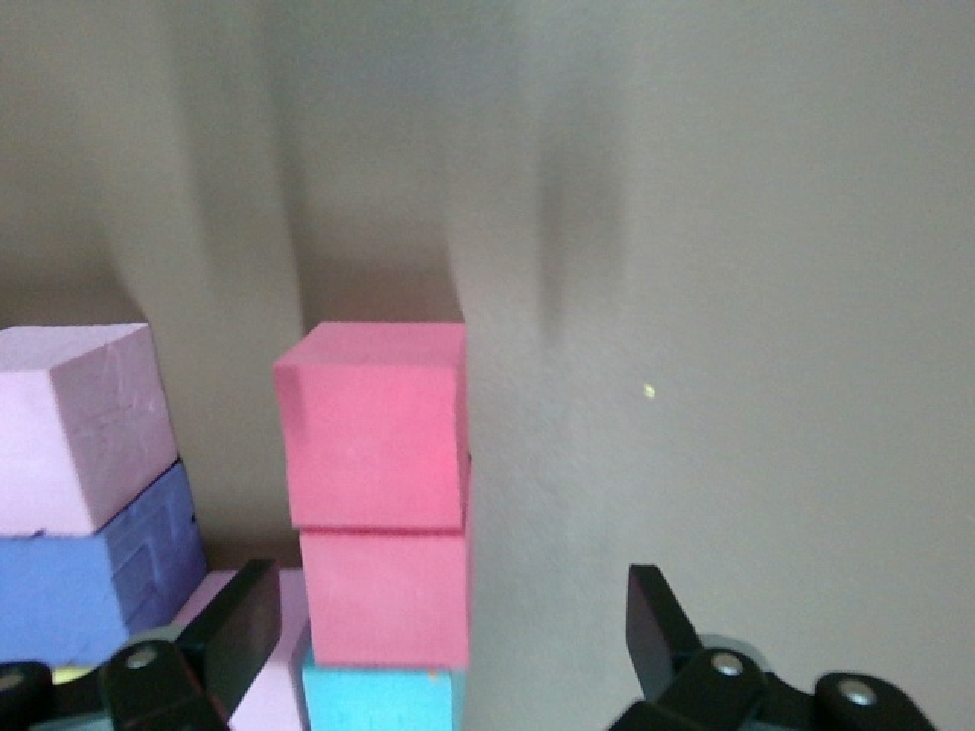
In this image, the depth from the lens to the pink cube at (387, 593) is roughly 8.0 inches.
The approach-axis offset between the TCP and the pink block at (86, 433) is 1.8 inches.
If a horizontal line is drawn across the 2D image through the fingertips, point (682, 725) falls below it.
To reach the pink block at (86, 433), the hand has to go left.
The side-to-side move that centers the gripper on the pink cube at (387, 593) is 1.0 inches left.
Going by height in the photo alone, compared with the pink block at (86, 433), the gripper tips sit lower.
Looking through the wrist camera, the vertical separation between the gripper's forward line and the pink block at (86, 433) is 1.5 inches up.
